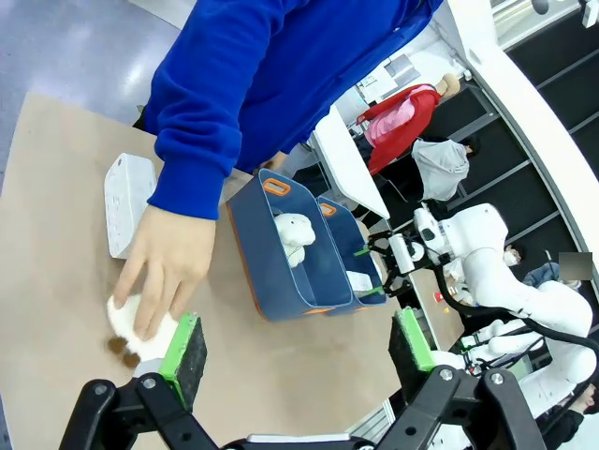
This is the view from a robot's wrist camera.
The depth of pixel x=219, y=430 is 0.394 m.
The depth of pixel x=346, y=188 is 1.451 m.
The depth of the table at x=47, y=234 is 0.327 m.
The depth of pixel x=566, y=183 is 3.298 m.
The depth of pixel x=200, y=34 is 0.352 m.
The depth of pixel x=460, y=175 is 3.341 m.
